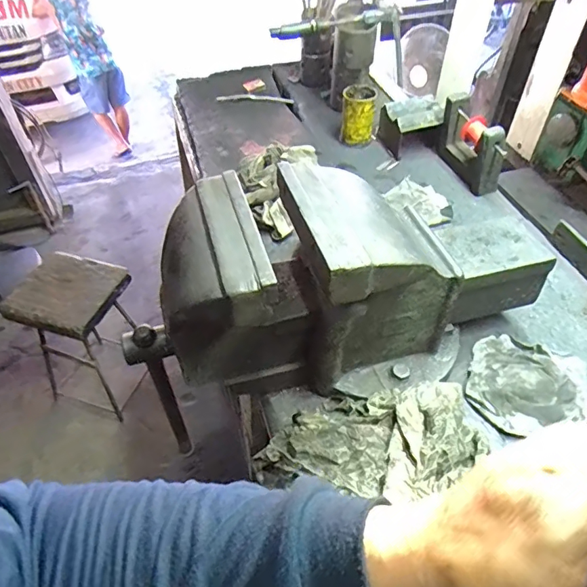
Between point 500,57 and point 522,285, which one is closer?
point 522,285

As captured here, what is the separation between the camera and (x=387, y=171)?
1063 mm

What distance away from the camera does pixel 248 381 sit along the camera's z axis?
64.3 cm

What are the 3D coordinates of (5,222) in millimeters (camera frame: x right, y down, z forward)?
(-1237, -304, 2058)

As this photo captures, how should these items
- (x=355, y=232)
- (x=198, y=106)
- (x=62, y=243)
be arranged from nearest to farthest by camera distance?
1. (x=355, y=232)
2. (x=198, y=106)
3. (x=62, y=243)

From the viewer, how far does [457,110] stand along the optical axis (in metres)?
0.978

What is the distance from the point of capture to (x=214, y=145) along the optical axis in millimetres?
1128

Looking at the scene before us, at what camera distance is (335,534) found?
0.707 ft

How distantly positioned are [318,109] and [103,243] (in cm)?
119.0

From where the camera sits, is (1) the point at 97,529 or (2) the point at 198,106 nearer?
(1) the point at 97,529

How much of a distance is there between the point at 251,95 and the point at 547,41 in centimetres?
82.0

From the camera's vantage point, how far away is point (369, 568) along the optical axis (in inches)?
7.99

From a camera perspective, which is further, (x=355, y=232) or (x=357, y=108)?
(x=357, y=108)

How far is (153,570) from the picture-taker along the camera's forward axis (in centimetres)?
24.4

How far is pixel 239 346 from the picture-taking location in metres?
0.590

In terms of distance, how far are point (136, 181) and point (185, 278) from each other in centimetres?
200.0

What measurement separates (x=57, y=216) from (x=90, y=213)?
0.450ft

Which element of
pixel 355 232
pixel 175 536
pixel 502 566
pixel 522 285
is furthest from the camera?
pixel 522 285

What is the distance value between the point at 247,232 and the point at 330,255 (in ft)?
0.300

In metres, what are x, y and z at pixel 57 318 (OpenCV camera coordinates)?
(-0.599, 0.063, 1.217)

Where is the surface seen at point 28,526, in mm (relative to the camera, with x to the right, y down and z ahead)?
(-147, 129, 267)

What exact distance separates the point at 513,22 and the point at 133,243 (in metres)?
2.005

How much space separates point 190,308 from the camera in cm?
48.4
